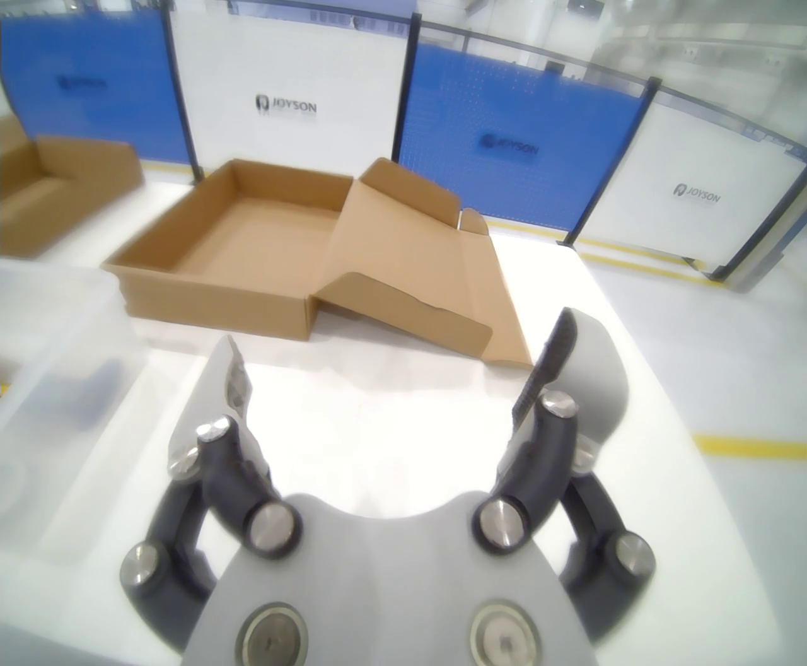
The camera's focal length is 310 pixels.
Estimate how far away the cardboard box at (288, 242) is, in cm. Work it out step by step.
True size ≈ 49.1 cm
Edges: (152, 226), (499, 268)
Apparent size = √((499 - 152)² + (268 - 226)²) = 350 px
Distance from the camera = focal length × true size / apparent size = 310 × 49.1 / 350 = 43.5 cm
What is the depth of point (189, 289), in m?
0.297
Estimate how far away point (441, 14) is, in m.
1.623
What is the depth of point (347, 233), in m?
0.390
